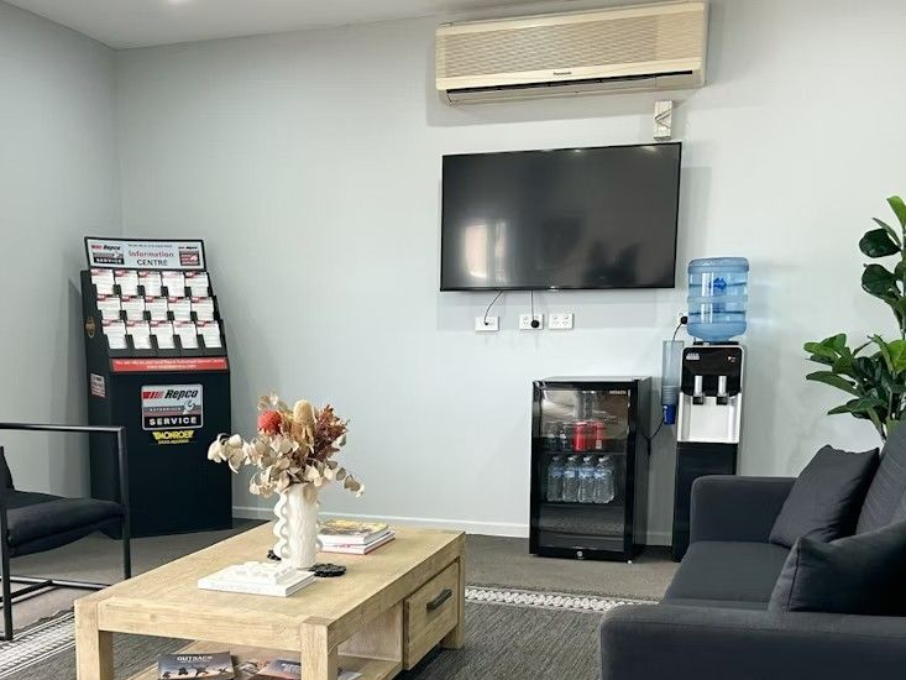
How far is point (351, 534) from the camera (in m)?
3.557
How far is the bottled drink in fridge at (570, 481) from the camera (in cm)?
524.2
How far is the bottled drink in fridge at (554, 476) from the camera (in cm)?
526.2
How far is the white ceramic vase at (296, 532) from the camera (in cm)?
317.0
